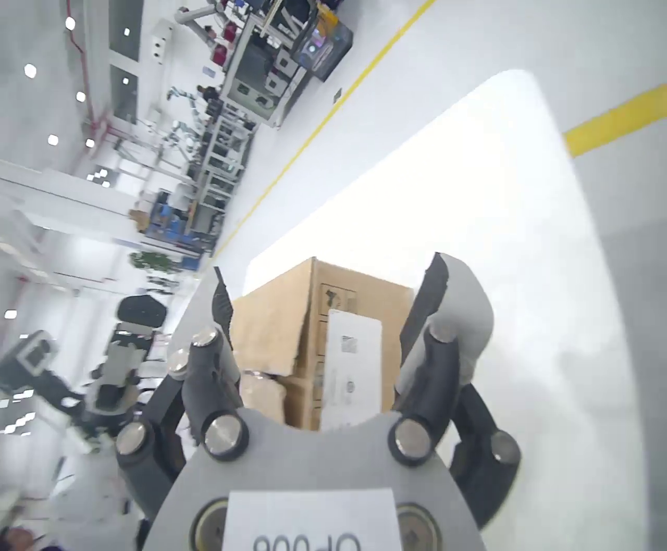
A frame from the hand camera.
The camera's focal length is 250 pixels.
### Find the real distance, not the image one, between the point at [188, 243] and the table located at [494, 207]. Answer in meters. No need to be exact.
5.8 m

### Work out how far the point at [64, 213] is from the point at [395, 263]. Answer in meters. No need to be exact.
6.5 m

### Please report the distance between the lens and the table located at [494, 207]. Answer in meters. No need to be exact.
0.3 m

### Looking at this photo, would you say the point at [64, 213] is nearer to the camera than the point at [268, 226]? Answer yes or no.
no

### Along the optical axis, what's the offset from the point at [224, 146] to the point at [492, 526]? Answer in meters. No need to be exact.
-4.4 m

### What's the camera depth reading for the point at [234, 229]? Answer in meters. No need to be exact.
4.3 m

